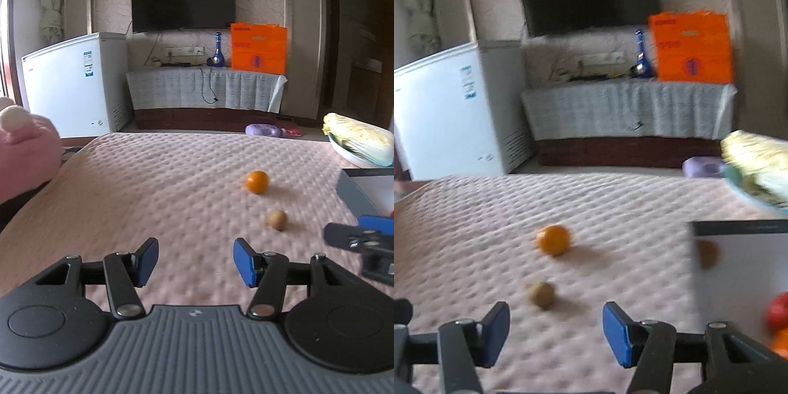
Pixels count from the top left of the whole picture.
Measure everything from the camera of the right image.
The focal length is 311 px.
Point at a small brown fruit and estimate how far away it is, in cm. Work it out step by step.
Pixel: (542, 293)
Edges: (532, 287), (555, 302)
Span in pixels = sqrt((555 - 532)^2 + (302 - 287)^2) = 27 px
Physical span: about 2.4 cm
Distance from the camera = focal length * physical span / span in pixels = 311 * 2.4 / 27 = 27.6 cm
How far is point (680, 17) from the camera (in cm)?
115.7
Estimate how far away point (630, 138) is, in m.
1.641
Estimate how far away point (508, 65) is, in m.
1.755
